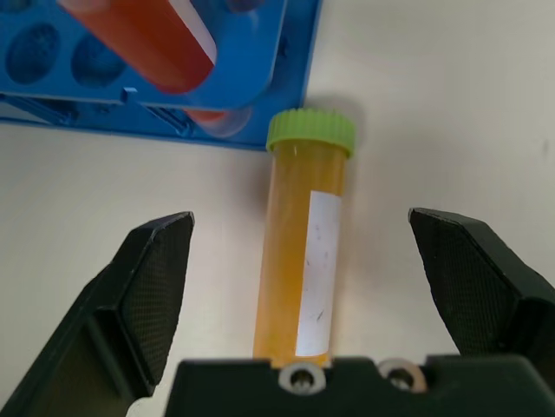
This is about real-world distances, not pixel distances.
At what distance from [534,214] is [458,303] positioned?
0.277ft

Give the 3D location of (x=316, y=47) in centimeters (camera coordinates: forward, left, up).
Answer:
(16.4, -2.0, 7.8)

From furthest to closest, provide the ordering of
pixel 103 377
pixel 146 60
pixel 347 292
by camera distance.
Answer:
1. pixel 347 292
2. pixel 146 60
3. pixel 103 377

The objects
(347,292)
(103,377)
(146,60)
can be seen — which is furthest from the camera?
(347,292)

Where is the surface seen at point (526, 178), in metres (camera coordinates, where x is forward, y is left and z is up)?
(0.137, -0.102, 0.012)

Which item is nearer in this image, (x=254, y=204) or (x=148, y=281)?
(x=148, y=281)

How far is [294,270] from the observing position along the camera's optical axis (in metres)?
0.128

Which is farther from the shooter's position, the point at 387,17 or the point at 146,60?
the point at 387,17

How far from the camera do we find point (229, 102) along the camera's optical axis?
0.118 metres

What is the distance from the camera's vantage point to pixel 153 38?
9.4 cm

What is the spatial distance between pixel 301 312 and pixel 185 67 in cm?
9.4

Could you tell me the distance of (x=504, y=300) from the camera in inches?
2.51

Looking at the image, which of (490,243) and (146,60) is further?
(146,60)

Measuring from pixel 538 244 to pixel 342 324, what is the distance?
0.084 meters

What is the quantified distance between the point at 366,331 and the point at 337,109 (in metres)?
0.099

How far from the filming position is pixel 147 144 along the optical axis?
180 millimetres

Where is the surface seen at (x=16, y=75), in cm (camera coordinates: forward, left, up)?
(14.4, 11.1, 5.7)

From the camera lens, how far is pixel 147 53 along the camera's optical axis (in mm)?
98

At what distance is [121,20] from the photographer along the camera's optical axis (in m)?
0.085

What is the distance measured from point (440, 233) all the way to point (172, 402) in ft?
0.238

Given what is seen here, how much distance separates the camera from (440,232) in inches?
3.43

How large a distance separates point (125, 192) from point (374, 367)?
16.0 cm

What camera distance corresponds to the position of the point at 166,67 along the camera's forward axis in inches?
4.16
